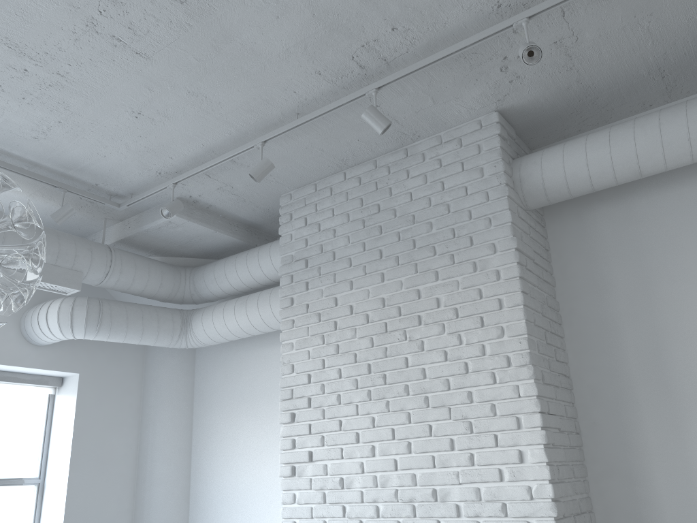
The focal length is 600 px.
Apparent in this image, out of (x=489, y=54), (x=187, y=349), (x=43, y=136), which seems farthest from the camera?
(x=187, y=349)

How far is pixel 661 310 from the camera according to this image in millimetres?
3198

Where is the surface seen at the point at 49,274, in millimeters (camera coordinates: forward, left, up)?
(4017, 1991, -88)

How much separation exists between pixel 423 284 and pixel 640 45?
5.35ft

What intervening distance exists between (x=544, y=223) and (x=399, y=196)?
899mm

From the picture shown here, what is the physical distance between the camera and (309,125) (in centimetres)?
350

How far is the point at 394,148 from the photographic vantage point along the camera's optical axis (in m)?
3.79

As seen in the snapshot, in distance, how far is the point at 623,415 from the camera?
10.4ft

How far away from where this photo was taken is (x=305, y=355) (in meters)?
3.81

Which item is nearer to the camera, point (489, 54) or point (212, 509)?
point (489, 54)

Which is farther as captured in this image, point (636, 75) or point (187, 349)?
point (187, 349)

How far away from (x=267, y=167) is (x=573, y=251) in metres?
1.85

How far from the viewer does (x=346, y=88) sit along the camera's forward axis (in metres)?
3.18

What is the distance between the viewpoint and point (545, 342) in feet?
10.5

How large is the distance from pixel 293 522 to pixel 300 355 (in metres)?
0.98

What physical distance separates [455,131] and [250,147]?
3.96ft

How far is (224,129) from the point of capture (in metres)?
3.49

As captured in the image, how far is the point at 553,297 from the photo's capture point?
3.51m

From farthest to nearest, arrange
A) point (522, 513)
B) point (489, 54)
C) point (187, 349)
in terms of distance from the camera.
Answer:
point (187, 349), point (489, 54), point (522, 513)

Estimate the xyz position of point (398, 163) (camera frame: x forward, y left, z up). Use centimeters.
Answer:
(375, -31, 61)

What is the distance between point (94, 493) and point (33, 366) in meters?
1.08

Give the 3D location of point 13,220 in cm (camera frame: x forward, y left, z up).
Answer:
(169, 94, 11)

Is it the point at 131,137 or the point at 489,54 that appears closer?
the point at 489,54
